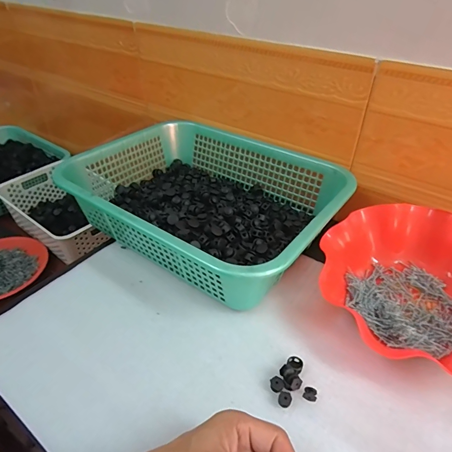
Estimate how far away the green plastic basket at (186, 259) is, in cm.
54.0
